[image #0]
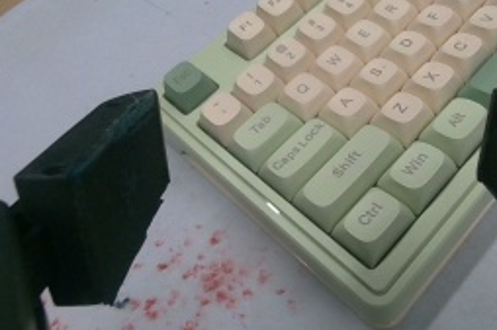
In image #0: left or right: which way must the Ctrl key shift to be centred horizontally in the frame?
Left
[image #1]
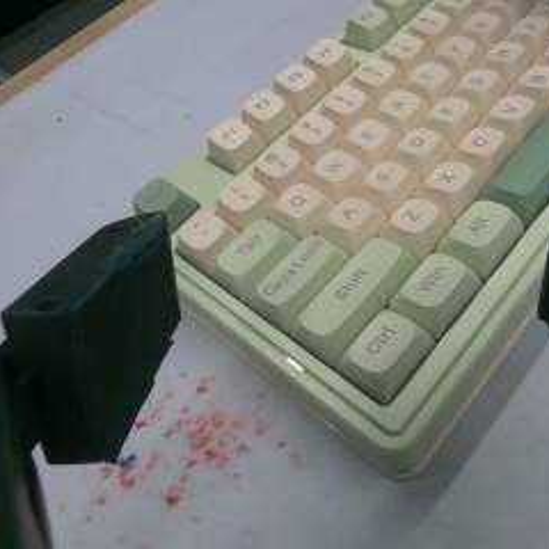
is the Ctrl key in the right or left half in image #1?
Right
